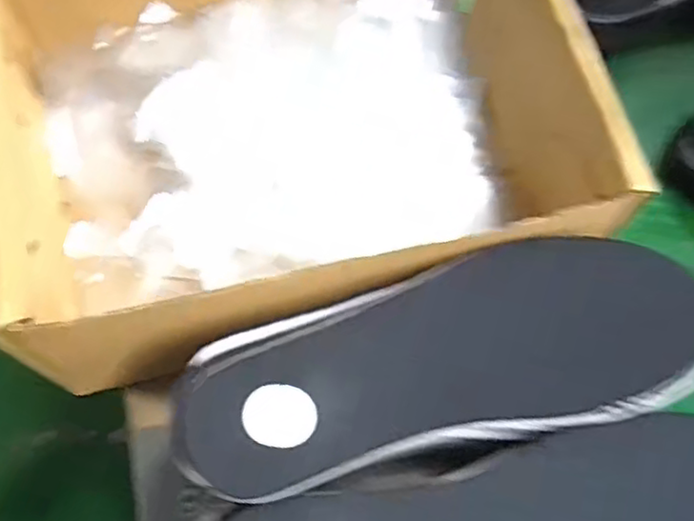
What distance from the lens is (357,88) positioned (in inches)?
15.35

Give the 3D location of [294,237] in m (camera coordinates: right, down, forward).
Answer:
(-0.029, -0.012, 0.364)

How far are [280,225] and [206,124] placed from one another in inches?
2.80

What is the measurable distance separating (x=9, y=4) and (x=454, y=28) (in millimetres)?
238

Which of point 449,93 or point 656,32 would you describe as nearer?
point 449,93

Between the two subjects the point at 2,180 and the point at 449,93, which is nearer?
the point at 2,180

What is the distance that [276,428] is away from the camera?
24.9cm

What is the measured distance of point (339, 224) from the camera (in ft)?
1.212

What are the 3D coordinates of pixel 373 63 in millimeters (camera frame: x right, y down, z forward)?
(13, -110, 394)

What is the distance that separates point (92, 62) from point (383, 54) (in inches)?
6.43

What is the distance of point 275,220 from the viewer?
1.197 feet

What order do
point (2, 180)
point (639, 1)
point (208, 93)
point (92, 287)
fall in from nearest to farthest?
point (2, 180)
point (92, 287)
point (208, 93)
point (639, 1)

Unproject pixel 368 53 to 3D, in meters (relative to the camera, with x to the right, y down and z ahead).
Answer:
(0.010, -0.116, 0.395)

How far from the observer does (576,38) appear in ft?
1.038

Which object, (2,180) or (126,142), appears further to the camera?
(126,142)

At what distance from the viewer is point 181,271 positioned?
356 mm

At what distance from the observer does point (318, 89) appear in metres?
0.390

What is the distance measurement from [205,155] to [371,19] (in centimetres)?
12.4

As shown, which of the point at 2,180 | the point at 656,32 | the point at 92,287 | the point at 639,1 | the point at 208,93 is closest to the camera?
the point at 2,180

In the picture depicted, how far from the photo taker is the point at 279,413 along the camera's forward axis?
0.251 metres

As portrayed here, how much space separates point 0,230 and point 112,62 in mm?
151

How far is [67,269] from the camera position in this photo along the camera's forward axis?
1.135 feet

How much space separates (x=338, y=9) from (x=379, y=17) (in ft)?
0.080
